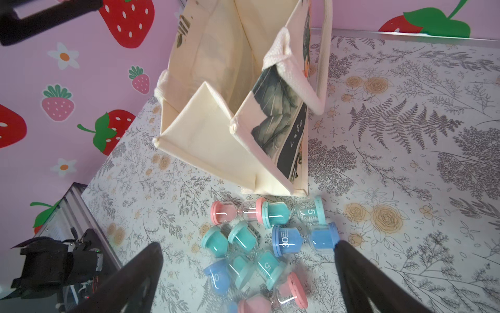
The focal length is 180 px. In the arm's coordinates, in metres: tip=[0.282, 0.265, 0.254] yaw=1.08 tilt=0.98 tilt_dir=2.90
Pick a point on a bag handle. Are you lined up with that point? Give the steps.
Bag handle: at (278, 56)
Spot straight below the gripper: (294, 252)
Offset right in the image ~ 0.027 m, after correcting for the viewing angle (in raw pixels, the point is left of the landing spot)
Offset up in the image ~ 0.129 m
Image right, in the arm's axes = (cos(yaw), sin(yaw)) = (cos(1.08), sin(1.08)) = (0.471, 0.882)
Image up, in the arm's axes = (-sin(yaw), cos(yaw)) = (-0.882, 0.471)
Move = offset right * image right + offset up * image up = 0.027 * (0.471, 0.882) + 0.129 * (-0.882, 0.471) = (-0.101, 0.085) m
Target = tip + move = (0.282, 0.265) + (-0.101, 0.085) = (0.181, 0.350) m
Length of the move = sqrt((-0.101)**2 + 0.085**2) = 0.132 m
Lined up (within 0.02 m)? 0.132 >= 0.02, so no
